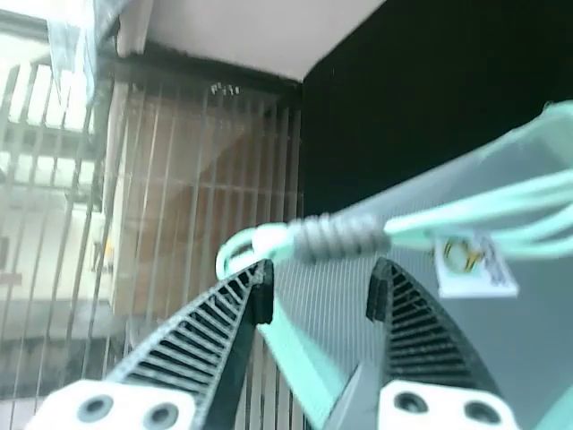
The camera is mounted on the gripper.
Q: Estimate the distance that separates the point at <170, 340> and the point at <556, 55>.
A: 71.8 centimeters B: 34.1 centimeters
A: B
Q: how much further back is the point at <376, 24> compared to the point at <446, 150>
A: 8.6 centimeters B: 13.1 centimeters
A: B
Q: From where the camera sits, does the point at <126, 155> lie nearer than the point at <170, 340>?
A: Yes B: No
A: B
Q: how far away is the point at <376, 24> from the point at <338, 98>
A: 32.7 centimeters B: 8.0 centimeters C: 20.5 centimeters D: 12.8 centimeters
A: D
